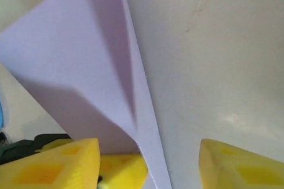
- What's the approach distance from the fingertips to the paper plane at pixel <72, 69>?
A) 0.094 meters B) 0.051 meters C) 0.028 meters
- B)
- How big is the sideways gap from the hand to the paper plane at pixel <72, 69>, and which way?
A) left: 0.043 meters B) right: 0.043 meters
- A)
